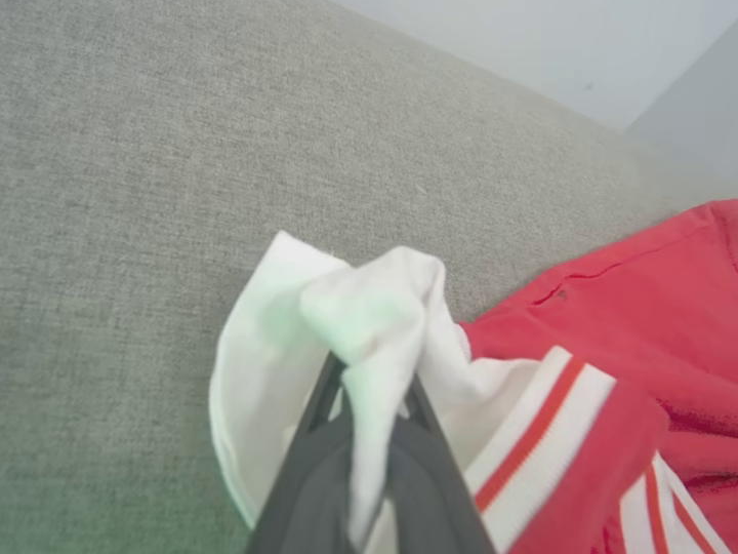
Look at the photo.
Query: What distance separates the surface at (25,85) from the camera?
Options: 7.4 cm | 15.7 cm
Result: 15.7 cm
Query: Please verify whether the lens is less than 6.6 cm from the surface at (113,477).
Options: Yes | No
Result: No
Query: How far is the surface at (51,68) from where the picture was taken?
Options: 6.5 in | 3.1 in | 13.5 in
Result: 6.5 in
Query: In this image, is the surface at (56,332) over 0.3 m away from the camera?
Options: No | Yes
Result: No
